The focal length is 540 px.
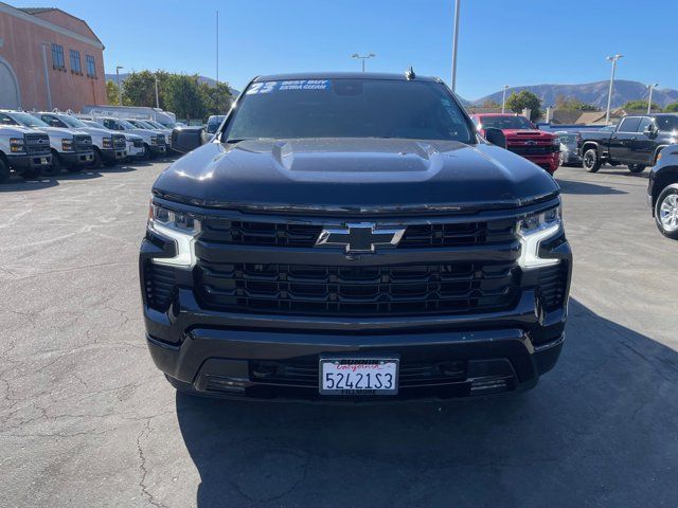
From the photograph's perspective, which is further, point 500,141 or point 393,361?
point 500,141

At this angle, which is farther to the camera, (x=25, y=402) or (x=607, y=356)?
(x=607, y=356)

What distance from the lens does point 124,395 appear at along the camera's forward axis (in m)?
3.21

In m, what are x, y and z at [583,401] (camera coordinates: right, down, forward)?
(1.43, 0.86, 3.17)

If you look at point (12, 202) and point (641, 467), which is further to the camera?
point (12, 202)

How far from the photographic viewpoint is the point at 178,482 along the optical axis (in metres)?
2.44

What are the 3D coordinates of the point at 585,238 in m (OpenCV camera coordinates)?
(3.52, -0.22, 7.77)

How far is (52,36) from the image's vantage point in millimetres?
45906

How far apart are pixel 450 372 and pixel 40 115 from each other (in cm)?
1810

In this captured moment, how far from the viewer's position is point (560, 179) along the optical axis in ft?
53.9

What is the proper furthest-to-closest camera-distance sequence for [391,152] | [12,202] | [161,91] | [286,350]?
1. [161,91]
2. [12,202]
3. [391,152]
4. [286,350]

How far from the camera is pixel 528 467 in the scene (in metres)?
2.57

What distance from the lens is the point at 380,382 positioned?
7.51 feet

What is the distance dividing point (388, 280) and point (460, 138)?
1673 millimetres

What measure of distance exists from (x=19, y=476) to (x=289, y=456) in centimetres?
122

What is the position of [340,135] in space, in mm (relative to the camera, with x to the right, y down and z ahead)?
(10, -772, 3553)

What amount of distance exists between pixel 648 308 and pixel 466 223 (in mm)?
3433

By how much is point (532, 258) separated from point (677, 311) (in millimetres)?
3204

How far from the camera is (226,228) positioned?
228cm

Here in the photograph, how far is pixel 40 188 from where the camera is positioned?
13203mm

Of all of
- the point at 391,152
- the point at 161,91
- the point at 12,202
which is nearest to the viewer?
the point at 391,152

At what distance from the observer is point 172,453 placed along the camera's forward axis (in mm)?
2658

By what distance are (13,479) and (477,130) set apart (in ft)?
10.9
